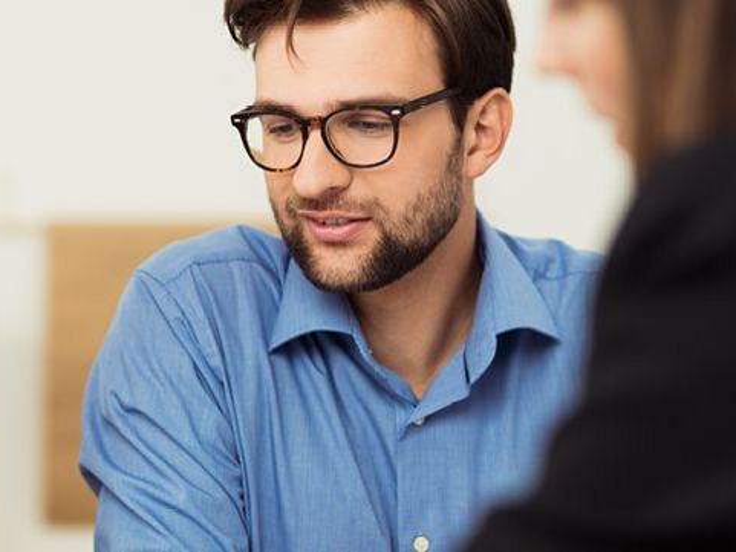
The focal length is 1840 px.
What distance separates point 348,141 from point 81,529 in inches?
77.3

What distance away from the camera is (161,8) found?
12.2ft

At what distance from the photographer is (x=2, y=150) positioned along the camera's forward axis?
367cm

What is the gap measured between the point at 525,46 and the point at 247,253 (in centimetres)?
181

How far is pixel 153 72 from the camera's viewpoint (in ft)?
12.2

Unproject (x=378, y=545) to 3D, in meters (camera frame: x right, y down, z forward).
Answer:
(0.01, 0.29, 1.96)

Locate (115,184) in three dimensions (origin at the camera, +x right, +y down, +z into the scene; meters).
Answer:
(-0.51, -0.19, 3.70)

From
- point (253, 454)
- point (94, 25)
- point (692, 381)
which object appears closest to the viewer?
point (692, 381)

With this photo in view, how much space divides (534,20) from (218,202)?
0.73m

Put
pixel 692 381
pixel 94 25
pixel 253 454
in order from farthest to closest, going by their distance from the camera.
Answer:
1. pixel 94 25
2. pixel 253 454
3. pixel 692 381

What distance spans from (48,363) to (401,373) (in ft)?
5.75

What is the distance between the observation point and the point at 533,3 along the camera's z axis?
373cm

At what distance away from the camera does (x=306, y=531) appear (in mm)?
1950

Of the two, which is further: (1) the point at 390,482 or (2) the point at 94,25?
(2) the point at 94,25

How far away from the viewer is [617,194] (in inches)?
153

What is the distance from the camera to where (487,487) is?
1994mm

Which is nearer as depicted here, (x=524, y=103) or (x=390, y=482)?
(x=390, y=482)

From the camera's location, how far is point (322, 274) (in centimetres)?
199

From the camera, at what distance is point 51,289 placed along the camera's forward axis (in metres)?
3.68

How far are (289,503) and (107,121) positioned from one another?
189cm

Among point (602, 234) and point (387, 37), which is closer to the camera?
point (387, 37)

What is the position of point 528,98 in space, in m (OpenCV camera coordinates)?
(0.33, -0.36, 3.80)

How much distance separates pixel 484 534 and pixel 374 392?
1.23 metres
